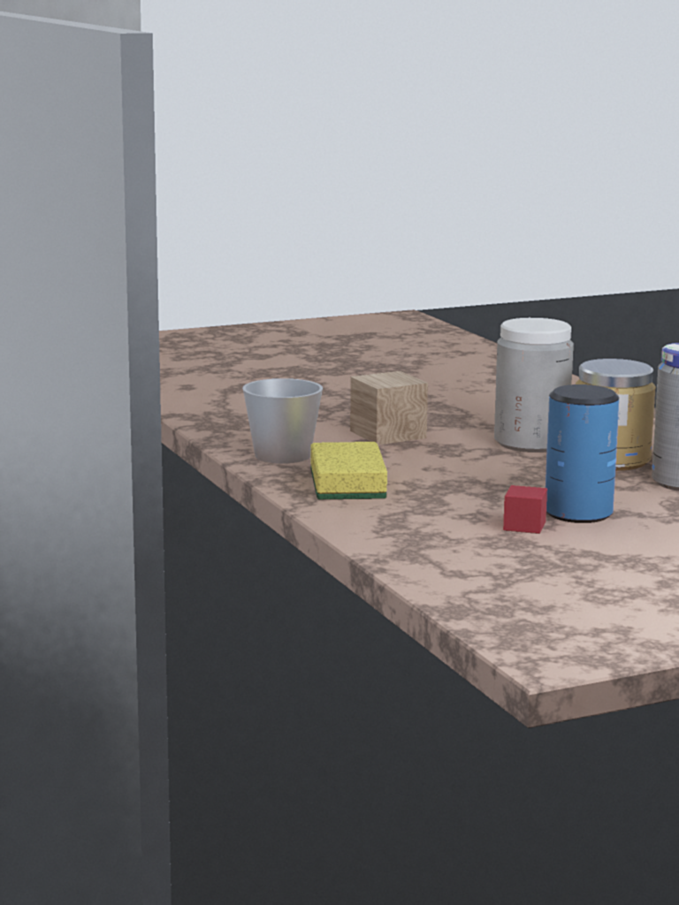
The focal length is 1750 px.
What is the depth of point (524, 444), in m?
1.89
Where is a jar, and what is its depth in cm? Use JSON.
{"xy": [530, 379], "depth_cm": 187.2}
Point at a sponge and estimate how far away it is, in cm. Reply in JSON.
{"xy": [348, 471], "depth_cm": 172.5}
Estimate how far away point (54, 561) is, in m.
1.31
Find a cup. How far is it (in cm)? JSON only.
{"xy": [282, 418], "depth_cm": 182.9}
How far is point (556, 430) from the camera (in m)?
1.65
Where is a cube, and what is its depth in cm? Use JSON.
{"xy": [388, 407], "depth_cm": 192.0}
